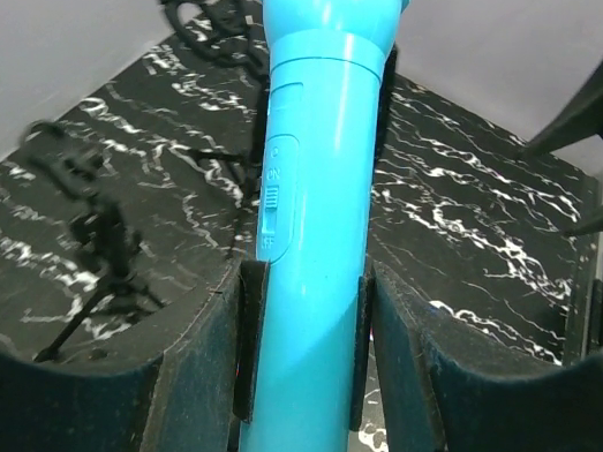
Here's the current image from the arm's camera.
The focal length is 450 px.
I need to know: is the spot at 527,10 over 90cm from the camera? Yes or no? No.
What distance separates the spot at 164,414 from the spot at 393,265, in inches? 20.5
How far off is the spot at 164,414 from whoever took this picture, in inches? 2.7
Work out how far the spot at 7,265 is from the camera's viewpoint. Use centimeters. 46.9
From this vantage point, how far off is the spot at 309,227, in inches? 4.9
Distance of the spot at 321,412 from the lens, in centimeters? 12.0
